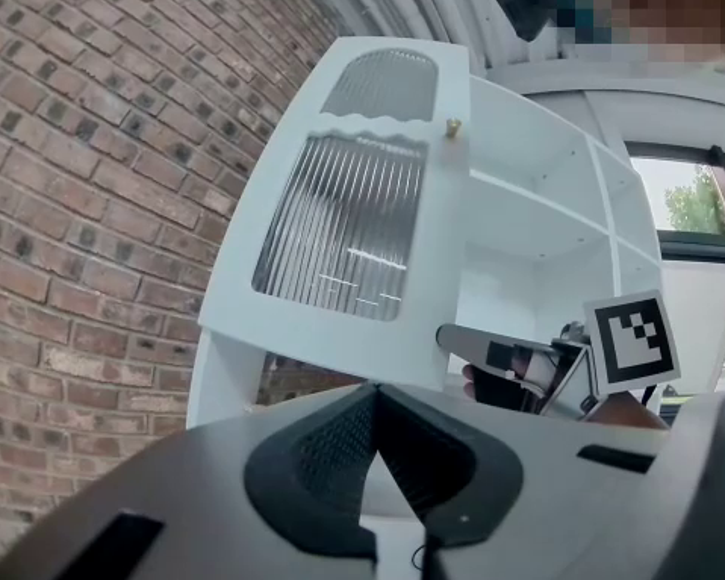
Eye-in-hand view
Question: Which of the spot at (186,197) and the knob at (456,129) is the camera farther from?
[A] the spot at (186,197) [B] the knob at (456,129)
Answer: [A] the spot at (186,197)

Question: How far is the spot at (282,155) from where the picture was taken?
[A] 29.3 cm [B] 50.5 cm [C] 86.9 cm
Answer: [A] 29.3 cm

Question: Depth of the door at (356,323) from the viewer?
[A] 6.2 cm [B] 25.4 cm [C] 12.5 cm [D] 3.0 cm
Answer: [B] 25.4 cm

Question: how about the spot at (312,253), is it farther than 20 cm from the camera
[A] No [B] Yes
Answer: [B] Yes

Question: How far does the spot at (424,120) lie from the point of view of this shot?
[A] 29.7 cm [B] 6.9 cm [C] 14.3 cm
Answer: [A] 29.7 cm

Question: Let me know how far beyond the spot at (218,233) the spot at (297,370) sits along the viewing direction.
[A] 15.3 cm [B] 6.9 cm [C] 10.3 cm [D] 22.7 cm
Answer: [D] 22.7 cm

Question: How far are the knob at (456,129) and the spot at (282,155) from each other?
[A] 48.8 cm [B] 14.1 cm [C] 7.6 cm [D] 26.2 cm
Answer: [D] 26.2 cm

